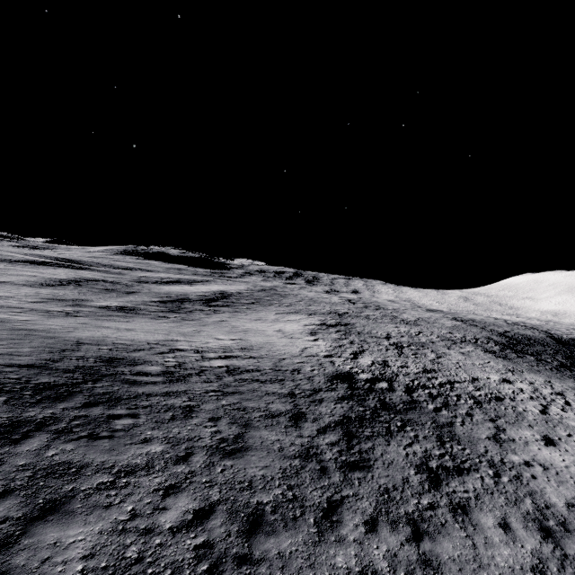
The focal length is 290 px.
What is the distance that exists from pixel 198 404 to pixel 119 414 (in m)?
2.73

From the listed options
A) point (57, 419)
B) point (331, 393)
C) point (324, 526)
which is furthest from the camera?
point (331, 393)

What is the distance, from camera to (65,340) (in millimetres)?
14992

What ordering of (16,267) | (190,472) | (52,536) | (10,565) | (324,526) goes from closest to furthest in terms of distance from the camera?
1. (10,565)
2. (52,536)
3. (324,526)
4. (190,472)
5. (16,267)

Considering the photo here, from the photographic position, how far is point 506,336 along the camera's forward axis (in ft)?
145

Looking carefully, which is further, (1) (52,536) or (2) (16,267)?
(2) (16,267)

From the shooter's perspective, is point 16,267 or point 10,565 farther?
point 16,267

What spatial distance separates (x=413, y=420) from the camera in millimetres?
13719

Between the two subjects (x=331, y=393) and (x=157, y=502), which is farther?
(x=331, y=393)

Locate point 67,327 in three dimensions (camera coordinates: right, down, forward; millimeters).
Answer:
(-13335, 2427, 17453)

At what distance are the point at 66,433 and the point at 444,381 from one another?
2106 centimetres

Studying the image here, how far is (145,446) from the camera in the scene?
8.22 m

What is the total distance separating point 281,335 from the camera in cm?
2716

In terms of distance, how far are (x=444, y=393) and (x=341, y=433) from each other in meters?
9.82

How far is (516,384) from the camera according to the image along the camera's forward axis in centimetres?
2142

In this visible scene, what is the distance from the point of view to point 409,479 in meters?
9.36

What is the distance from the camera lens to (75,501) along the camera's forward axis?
19.7 feet

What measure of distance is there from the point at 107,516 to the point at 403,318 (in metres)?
47.8

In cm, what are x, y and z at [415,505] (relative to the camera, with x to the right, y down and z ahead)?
(366, 623, 823)

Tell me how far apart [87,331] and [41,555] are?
14865mm

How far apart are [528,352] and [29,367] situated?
158 ft

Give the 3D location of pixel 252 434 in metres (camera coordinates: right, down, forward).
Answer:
(-1.24, 5.11, 10.01)

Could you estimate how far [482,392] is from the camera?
18.8 meters
